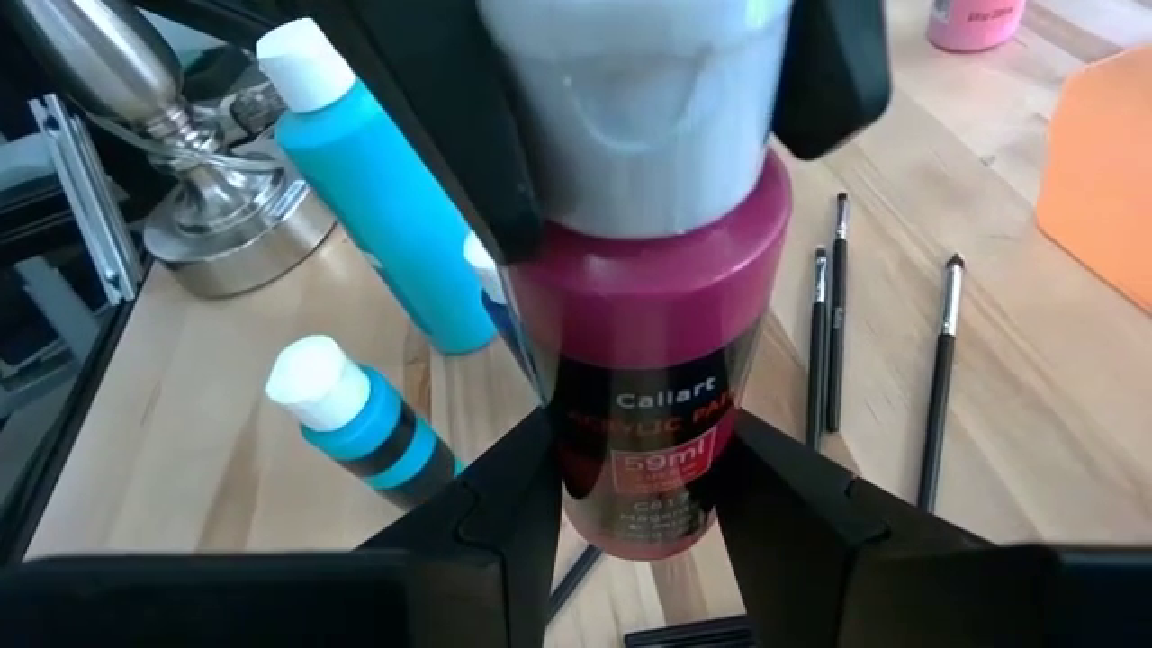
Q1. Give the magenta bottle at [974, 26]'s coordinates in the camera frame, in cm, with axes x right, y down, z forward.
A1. (23.2, -17.9, 34.7)

